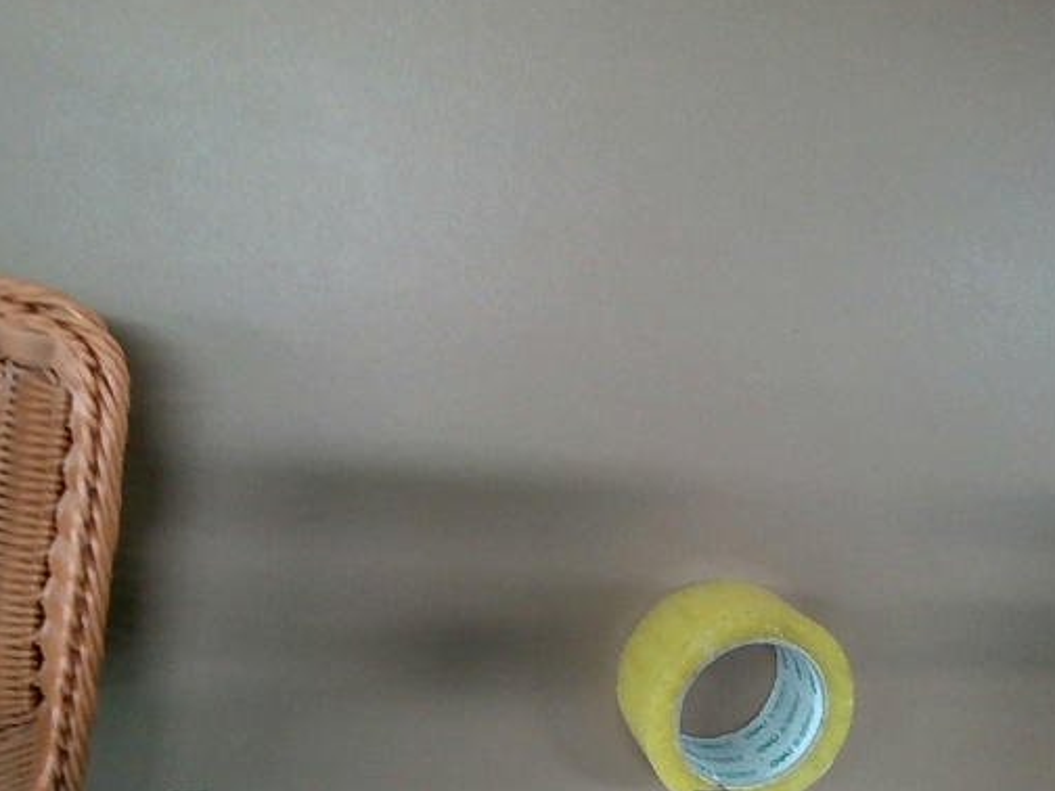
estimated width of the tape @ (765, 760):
11.7 cm
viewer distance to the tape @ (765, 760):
40.8 cm
